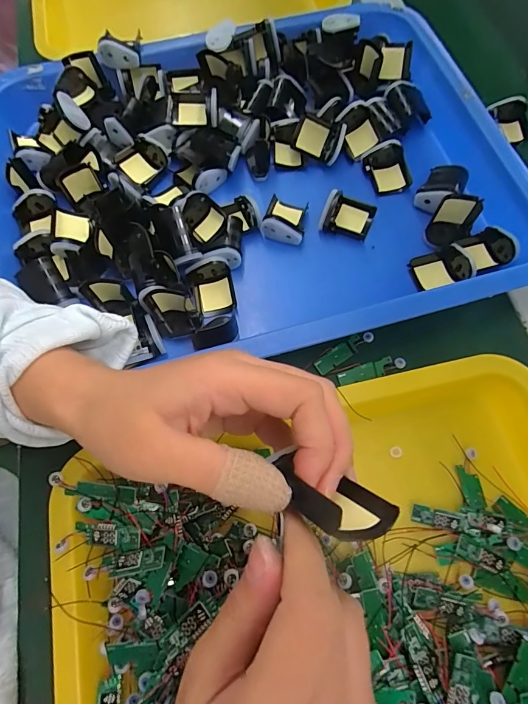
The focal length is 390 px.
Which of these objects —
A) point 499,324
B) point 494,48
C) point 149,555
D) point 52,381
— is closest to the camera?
point 52,381

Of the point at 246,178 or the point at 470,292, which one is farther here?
the point at 246,178

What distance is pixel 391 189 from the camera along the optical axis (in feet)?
1.16

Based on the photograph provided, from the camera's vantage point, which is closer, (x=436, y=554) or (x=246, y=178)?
(x=436, y=554)

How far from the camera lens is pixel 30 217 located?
33.0 centimetres

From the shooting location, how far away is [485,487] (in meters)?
0.27

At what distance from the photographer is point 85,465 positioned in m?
0.25

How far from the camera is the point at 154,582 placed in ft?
0.72

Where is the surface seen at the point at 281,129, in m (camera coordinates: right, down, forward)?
(0.017, -0.209, 0.363)

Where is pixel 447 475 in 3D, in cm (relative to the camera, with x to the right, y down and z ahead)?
(12.6, 8.5, 26.6)

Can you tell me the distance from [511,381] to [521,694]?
6.96 inches

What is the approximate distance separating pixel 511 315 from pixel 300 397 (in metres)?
0.26

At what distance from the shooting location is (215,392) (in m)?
0.14

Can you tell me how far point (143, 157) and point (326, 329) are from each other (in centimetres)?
24.3

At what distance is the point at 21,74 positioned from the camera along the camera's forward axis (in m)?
0.36

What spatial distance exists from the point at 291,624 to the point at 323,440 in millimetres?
57

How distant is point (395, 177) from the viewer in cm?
35.7

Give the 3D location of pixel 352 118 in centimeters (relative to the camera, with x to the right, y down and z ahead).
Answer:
(8.2, -21.6, 35.7)

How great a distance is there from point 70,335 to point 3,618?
19.7 centimetres

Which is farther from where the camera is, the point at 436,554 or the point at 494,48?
the point at 494,48

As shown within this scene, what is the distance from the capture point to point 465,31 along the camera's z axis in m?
1.47

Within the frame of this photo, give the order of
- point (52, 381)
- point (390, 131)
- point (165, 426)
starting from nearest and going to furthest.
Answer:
point (165, 426), point (52, 381), point (390, 131)

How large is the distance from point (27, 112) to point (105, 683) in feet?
1.54
